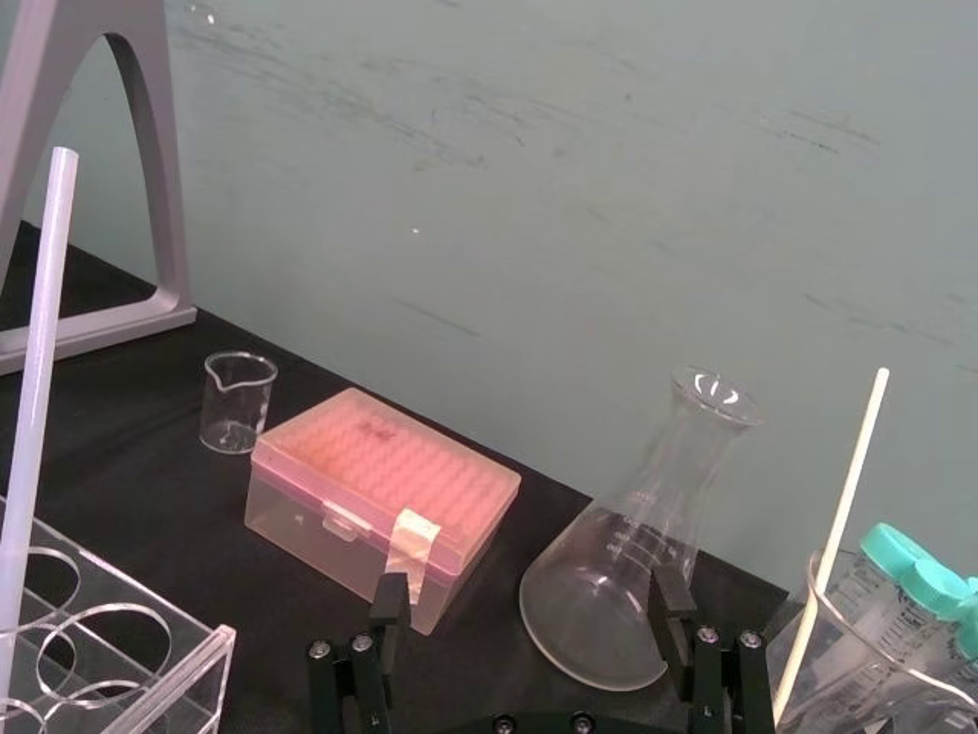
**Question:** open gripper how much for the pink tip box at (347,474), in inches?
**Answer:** 4.6in

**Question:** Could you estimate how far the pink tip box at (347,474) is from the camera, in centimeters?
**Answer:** 28.5cm

